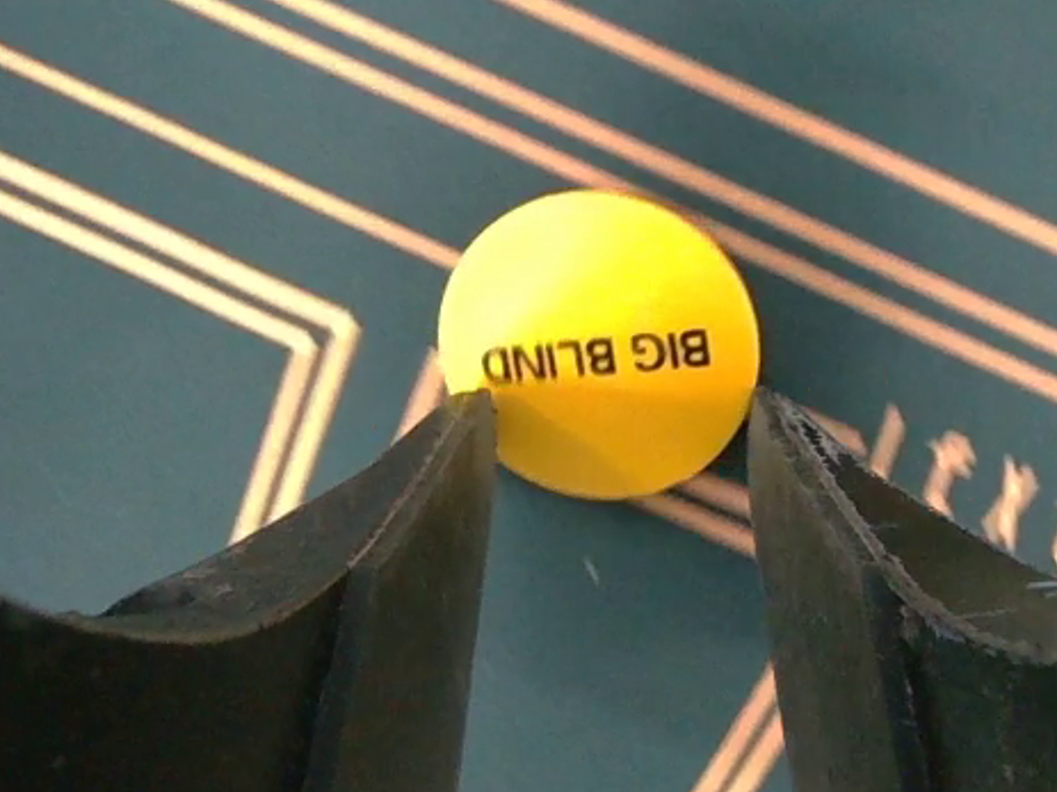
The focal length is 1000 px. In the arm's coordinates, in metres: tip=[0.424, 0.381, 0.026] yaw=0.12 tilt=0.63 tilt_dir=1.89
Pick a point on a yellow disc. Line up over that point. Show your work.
Yellow disc: pixel (599, 322)
Spot straight below the gripper: (615, 467)
Offset right in the picture: about -0.001 m
Offset up in the picture: about 0.023 m
Picture right, in the arm's axes = (cos(yaw), sin(yaw)) = (cos(0.12), sin(0.12)) = (0.993, 0.120)
Picture up, in the arm's axes = (-sin(yaw), cos(yaw)) = (-0.120, 0.993)
Move = offset right * picture right + offset up * picture up = -0.001 * (0.993, 0.120) + 0.023 * (-0.120, 0.993) = (-0.004, 0.023) m
Target = tip + move = (0.424, 0.381) + (-0.004, 0.023) = (0.420, 0.404) m
Length of the move = sqrt((-0.004)^2 + 0.023^2) = 0.023 m
Already lined up (within 0.02 m)? 0.023 >= 0.02, so no
